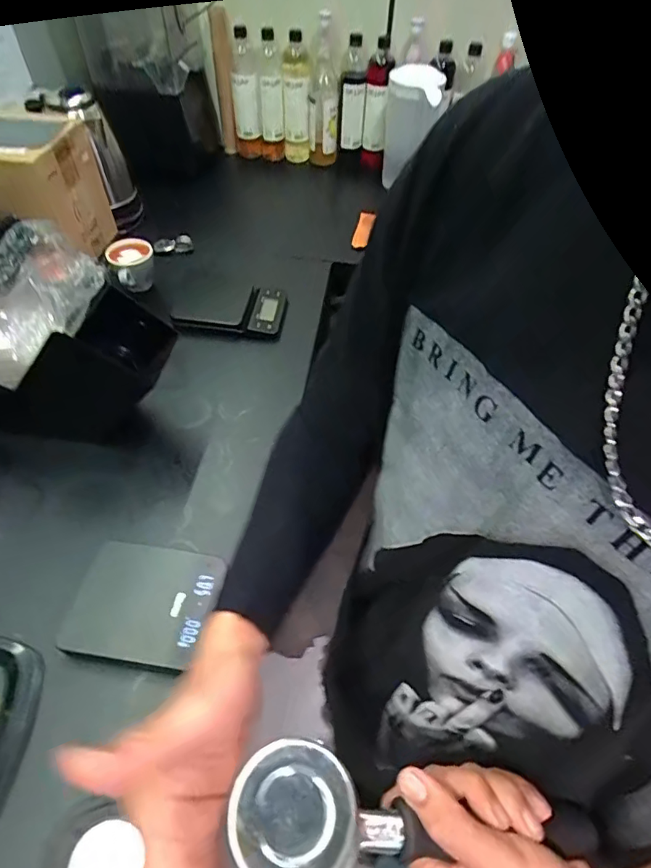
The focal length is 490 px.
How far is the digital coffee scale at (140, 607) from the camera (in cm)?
55.6
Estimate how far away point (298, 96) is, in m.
1.23
